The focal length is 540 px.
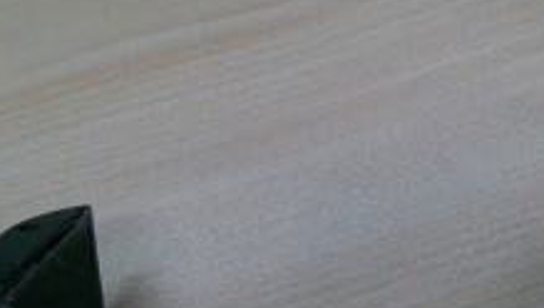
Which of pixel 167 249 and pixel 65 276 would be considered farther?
pixel 167 249

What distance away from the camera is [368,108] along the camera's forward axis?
0.402 ft

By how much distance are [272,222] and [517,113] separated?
61mm

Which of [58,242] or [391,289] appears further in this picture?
[391,289]

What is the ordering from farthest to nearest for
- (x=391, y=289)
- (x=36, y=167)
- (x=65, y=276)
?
(x=36, y=167), (x=391, y=289), (x=65, y=276)

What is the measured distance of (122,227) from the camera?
0.369 feet

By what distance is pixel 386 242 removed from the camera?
106 millimetres

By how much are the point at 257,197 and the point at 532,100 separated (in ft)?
0.218

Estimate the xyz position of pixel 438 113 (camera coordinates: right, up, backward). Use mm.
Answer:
(38, 9, -120)

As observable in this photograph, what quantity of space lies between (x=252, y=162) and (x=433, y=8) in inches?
2.43

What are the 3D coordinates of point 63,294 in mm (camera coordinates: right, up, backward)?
(-30, -20, -77)

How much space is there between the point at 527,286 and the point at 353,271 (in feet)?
0.111

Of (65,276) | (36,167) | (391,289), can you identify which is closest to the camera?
(65,276)

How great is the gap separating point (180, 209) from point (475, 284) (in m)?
0.061

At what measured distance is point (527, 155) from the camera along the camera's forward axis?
4.46 inches

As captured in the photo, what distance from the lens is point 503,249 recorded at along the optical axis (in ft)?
0.339

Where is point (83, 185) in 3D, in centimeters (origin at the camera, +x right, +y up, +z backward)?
(-4.0, -0.7, -11.8)

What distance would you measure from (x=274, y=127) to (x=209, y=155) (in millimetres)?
16

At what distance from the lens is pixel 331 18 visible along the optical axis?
13.6 cm

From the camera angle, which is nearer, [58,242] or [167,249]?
[58,242]

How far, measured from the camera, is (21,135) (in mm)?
126

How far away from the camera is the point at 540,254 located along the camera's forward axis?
0.335ft

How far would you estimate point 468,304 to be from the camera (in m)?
0.098
